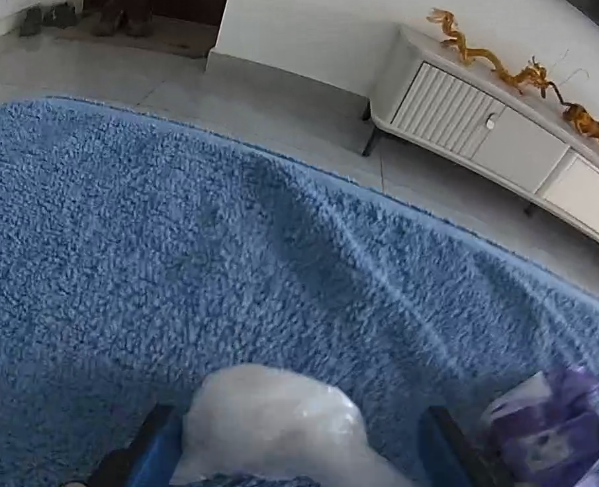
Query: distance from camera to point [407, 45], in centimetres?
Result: Approx. 108.9 cm
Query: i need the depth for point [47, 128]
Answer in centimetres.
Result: Approx. 21.1 cm
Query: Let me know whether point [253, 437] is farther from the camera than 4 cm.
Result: Yes
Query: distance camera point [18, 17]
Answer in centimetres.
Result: Approx. 144.5 cm
